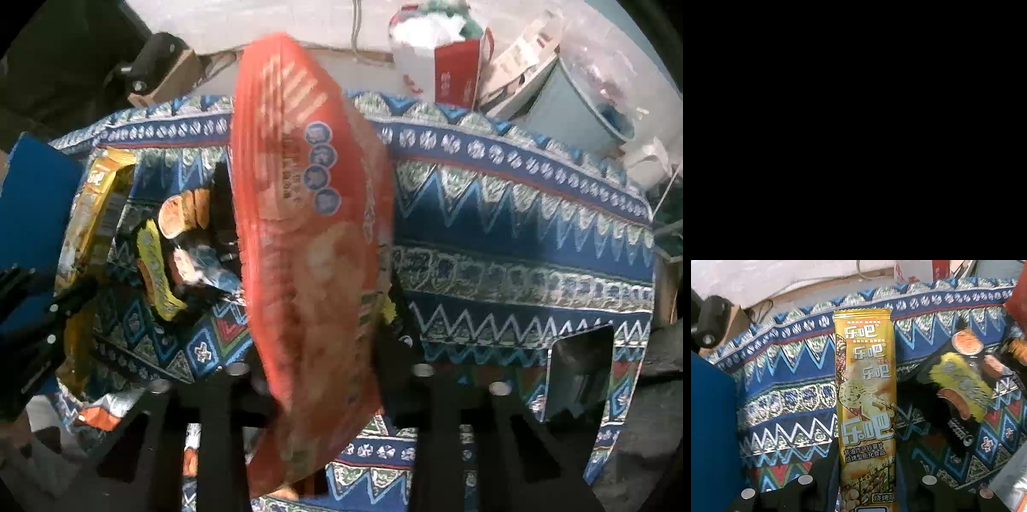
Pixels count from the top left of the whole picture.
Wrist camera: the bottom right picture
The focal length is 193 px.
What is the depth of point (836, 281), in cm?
70.0
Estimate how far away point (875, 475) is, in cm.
9.8
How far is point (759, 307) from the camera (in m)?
0.726
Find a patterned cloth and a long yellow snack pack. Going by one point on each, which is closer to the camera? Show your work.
Patterned cloth: at (785, 402), depth: about 16.5 cm
Long yellow snack pack: at (867, 408), depth: about 10.8 cm
Depths: 10.8 < 16.5
Closer to the camera: long yellow snack pack
